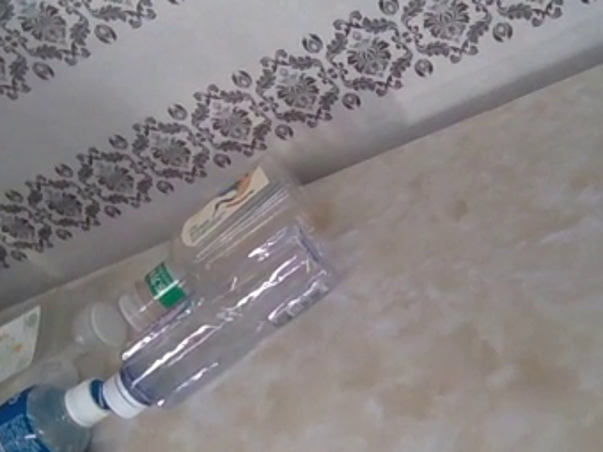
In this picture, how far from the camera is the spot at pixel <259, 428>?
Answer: 17.6 in
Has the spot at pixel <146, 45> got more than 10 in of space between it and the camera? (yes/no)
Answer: yes
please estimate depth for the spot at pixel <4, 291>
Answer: 28.3 in
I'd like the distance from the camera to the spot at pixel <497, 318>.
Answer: 15.7 in
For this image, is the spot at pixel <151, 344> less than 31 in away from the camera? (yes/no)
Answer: yes
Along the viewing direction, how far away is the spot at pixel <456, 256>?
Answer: 17.4 in
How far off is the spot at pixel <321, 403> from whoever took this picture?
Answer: 17.0 in
